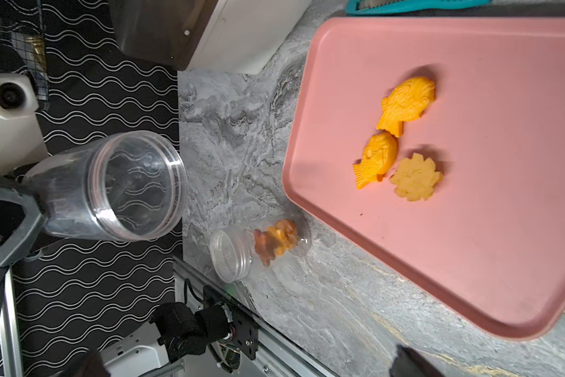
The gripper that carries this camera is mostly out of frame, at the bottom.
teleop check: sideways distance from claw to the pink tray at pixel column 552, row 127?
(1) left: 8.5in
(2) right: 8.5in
2
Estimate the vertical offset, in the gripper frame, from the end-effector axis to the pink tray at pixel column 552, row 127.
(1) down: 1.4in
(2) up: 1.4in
2
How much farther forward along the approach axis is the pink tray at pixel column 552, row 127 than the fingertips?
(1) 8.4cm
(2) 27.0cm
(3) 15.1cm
3
